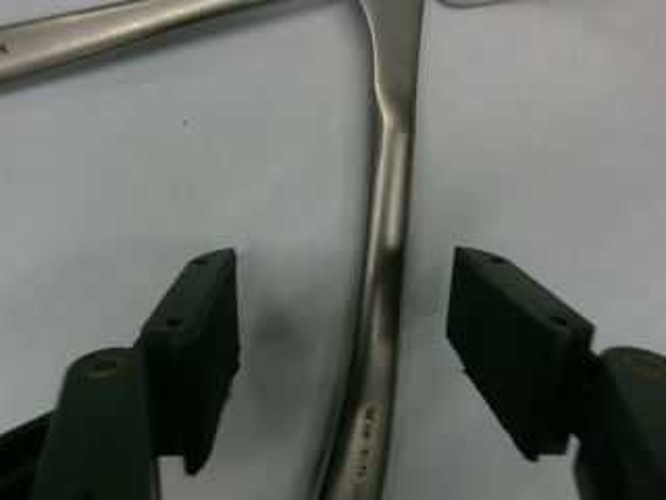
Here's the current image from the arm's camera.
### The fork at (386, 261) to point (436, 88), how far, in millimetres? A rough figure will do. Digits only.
43

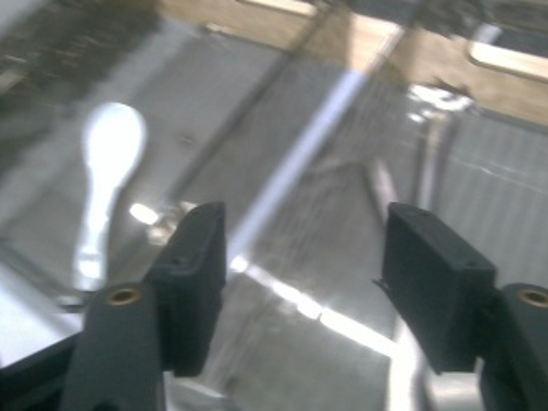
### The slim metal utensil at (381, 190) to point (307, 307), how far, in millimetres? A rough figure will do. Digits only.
89

